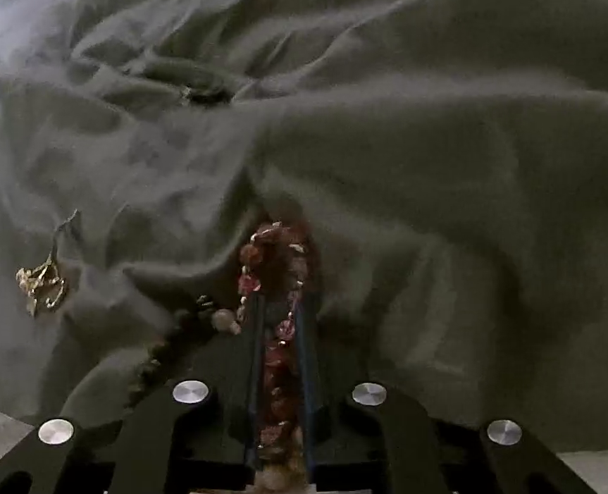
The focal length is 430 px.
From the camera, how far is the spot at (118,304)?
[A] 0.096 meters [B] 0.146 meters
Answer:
B
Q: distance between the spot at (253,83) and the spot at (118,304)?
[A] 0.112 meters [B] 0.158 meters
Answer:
A
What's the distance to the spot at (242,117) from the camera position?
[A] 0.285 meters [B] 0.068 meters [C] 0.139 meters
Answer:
C
